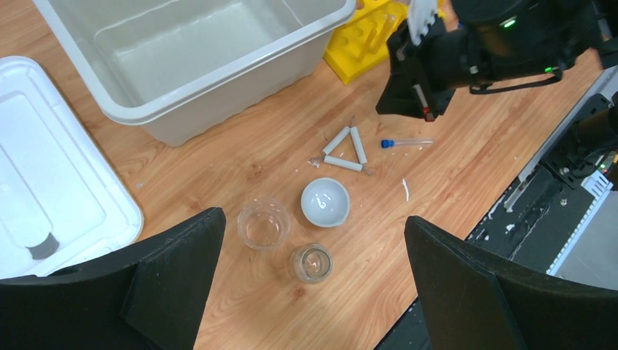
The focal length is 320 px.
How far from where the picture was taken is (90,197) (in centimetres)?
38.4

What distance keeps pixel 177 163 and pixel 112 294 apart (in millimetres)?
375

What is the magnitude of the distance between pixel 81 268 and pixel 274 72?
1.105 ft

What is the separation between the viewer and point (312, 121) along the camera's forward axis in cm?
46.3

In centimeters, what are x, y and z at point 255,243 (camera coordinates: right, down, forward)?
(-7.6, 8.3, 40.5)

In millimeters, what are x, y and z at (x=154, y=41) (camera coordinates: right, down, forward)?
(-232, -197, 451)

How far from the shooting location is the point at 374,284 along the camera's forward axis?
1.366 ft

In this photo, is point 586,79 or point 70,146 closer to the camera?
point 70,146

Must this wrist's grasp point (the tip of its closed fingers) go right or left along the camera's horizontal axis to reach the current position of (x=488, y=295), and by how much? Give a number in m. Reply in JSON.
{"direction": "right", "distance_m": 0.043}

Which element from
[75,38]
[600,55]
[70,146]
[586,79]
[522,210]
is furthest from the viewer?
[586,79]

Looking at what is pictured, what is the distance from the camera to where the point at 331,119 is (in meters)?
0.469

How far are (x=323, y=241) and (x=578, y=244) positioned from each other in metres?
0.399

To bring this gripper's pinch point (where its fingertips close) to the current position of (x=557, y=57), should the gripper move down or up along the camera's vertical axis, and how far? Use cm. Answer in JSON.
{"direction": "up", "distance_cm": 11.2}

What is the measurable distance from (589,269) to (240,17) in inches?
25.89

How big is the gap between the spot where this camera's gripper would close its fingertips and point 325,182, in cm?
27.1

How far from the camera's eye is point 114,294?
0.229 feet

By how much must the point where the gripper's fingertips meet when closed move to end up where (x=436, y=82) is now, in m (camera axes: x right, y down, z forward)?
(0.124, -0.115, 0.167)

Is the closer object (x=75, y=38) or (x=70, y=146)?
(x=75, y=38)

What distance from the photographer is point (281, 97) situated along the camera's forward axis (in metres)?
0.465

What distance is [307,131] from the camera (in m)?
0.457

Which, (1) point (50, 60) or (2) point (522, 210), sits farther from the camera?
(2) point (522, 210)

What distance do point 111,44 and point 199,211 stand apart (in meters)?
0.257

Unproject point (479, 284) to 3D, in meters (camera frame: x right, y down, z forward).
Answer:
(0.043, 0.027, 0.081)

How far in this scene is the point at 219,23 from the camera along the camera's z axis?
1.568 ft

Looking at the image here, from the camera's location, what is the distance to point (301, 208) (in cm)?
42.7

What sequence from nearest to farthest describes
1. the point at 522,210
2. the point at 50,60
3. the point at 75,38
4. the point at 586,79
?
the point at 75,38 < the point at 50,60 < the point at 522,210 < the point at 586,79

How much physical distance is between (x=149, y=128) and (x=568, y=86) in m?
0.685
